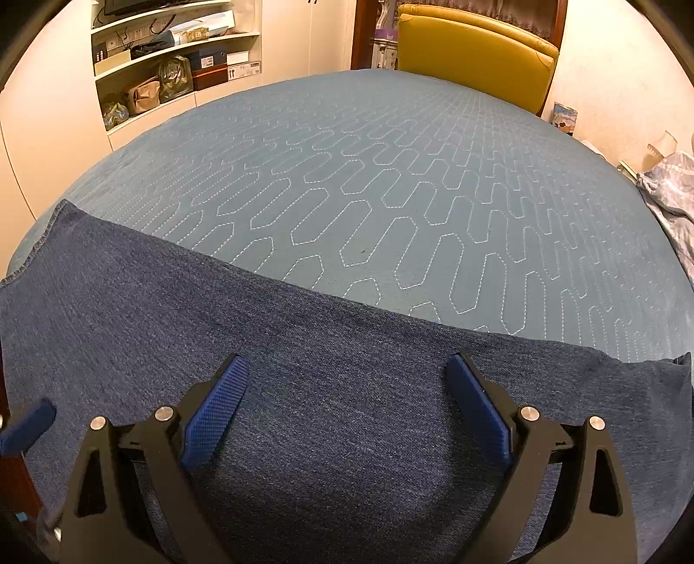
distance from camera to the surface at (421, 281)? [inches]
6 inches, roughly.
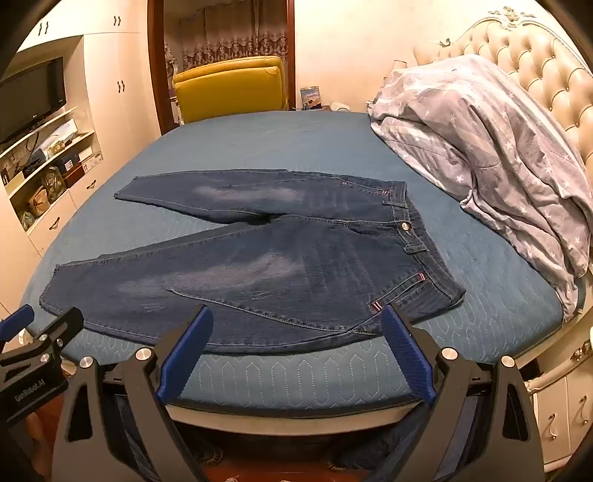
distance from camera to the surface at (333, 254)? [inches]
16 inches, roughly.
